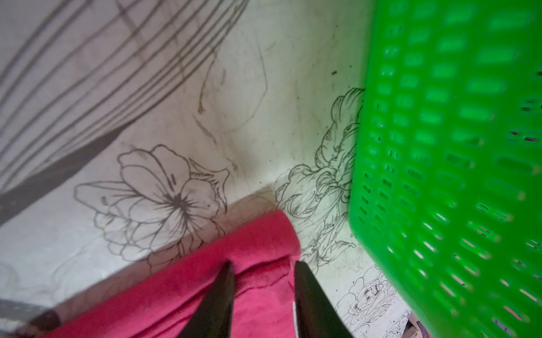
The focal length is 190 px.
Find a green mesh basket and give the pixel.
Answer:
[454,146]

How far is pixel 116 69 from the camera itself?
62mm

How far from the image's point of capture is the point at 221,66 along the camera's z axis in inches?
2.96

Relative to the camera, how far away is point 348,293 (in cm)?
19.8

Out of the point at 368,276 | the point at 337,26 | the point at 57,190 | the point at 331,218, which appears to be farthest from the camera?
the point at 368,276

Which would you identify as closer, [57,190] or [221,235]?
[57,190]

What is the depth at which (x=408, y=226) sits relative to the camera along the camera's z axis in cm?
8.7

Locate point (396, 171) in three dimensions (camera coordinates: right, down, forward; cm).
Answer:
(6.1, 0.2, 8.9)

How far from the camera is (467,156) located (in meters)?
0.062

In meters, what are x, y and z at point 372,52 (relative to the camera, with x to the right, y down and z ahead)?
(0.054, -0.054, 0.097)

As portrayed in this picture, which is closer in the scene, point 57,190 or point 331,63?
point 57,190

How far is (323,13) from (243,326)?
0.573 feet

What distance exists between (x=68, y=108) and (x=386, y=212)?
0.137 m

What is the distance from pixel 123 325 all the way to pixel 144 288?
0.014 meters

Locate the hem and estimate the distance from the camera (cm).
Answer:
(176, 292), 8.6 cm

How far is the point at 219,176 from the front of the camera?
0.091 meters

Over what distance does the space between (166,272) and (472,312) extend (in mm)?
123

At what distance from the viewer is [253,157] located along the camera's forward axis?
0.312 ft

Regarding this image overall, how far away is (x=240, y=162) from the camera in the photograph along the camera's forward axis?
0.093 m
